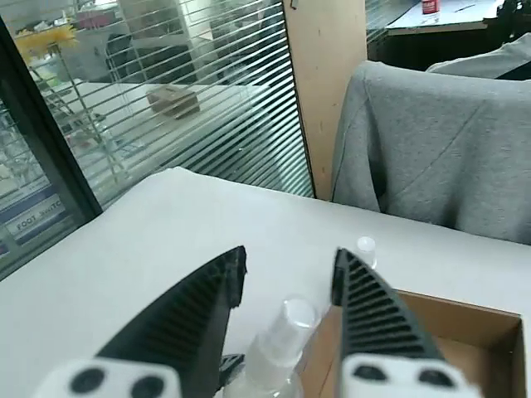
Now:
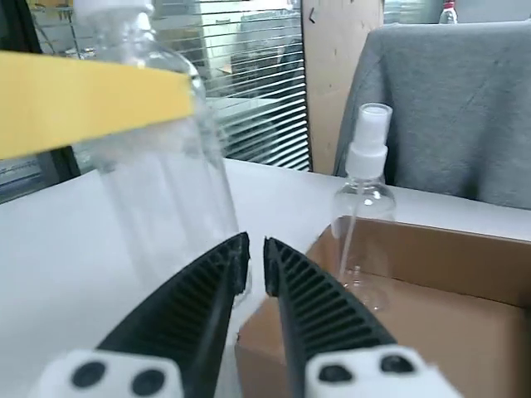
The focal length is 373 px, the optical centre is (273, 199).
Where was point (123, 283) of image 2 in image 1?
hidden
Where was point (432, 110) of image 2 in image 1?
[414, 153]
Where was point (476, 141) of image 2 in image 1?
[452, 181]
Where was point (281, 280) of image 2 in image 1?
on the gripper
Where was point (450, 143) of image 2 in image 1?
[430, 180]
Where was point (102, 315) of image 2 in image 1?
hidden
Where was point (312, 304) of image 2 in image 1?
on the gripper
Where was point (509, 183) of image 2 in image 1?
[481, 216]
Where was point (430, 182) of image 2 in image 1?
[415, 207]
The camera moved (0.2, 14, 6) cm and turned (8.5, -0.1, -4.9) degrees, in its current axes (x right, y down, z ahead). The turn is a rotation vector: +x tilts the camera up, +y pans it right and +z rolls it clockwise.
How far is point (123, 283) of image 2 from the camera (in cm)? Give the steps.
In image 1: hidden, so can't triangulate
Estimated depth ≈ 35.5 cm
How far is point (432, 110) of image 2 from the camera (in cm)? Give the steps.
In image 1: (414, 153)
Lens distortion: small
Corrected for the turn = (414, 153) rotated by (-8.5, 0.1, 4.9) degrees = (415, 221)
Disparity in y = 221 - 110 = 111 px
Pixels from centre = 221 - 199 = 22 px
Depth = (focal length × move down - pixels from centre × move ahead) / disparity = (373 × 14 - 22 × 6) / 111 = (5222 - 132) / 111 = 5090 / 111 = 45.9 cm
